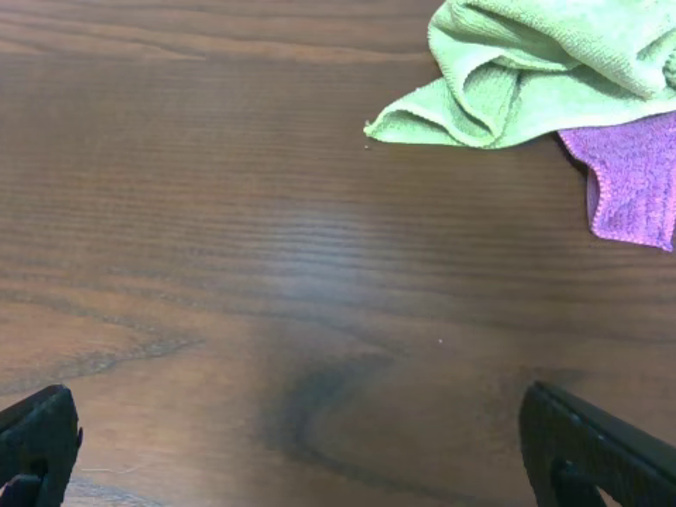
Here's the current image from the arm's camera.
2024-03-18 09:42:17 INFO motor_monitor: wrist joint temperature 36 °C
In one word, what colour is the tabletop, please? Brown
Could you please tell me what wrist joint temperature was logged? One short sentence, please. The logged wrist joint temperature was 36 °C.
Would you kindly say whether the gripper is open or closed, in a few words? It is open
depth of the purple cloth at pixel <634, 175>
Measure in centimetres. 22.0 cm.
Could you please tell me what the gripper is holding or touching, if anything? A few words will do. Nothing at all
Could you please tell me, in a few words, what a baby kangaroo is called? A joey
